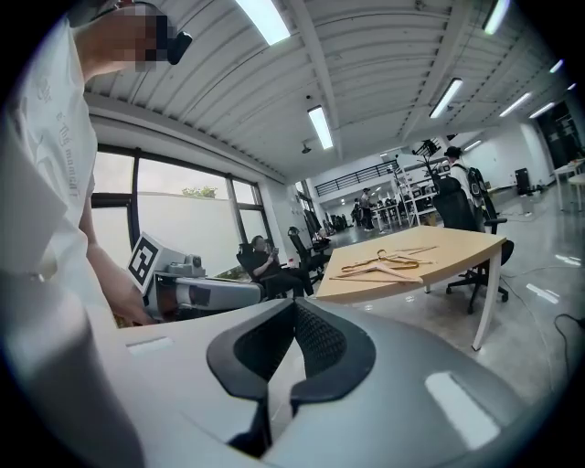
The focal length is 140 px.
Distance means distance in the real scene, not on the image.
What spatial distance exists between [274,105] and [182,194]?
1.89 metres

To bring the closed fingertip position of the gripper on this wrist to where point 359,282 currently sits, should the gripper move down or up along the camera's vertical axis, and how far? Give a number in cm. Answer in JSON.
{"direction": "down", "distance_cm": 19.2}

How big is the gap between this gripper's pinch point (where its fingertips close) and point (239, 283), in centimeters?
6.9

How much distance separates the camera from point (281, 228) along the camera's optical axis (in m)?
3.27

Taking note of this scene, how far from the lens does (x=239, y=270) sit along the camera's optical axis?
237.2 cm

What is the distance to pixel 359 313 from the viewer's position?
0.07 meters

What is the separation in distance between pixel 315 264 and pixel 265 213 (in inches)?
72.58

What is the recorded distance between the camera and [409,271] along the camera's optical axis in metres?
0.49

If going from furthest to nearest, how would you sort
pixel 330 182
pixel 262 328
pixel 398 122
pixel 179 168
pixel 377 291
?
pixel 330 182, pixel 398 122, pixel 179 168, pixel 377 291, pixel 262 328

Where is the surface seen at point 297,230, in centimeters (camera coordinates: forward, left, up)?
(232.7, -5.3, -2.3)

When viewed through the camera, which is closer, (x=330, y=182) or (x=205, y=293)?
(x=205, y=293)

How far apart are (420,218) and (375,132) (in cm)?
246.4

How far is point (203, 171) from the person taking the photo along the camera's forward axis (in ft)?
6.75

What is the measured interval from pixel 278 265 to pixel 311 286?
0.61m

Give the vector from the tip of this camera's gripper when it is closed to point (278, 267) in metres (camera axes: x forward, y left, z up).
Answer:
(1.795, 0.220, -0.484)

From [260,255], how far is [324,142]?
2294mm

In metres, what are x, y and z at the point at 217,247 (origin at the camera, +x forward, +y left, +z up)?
(2.086, 1.271, -0.294)

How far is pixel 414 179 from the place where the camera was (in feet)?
8.90

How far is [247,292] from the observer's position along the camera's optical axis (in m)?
0.14

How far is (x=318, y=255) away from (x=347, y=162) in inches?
116.53

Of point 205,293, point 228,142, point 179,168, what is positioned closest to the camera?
point 205,293

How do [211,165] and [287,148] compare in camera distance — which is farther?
[287,148]

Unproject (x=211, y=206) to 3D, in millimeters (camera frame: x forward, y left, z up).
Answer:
(2156, 1428, 402)

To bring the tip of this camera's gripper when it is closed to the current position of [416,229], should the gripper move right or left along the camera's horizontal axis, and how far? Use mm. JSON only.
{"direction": "right", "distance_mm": 1153}

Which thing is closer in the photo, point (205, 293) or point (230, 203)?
point (205, 293)

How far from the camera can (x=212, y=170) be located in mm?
2237

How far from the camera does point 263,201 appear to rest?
3.39 meters
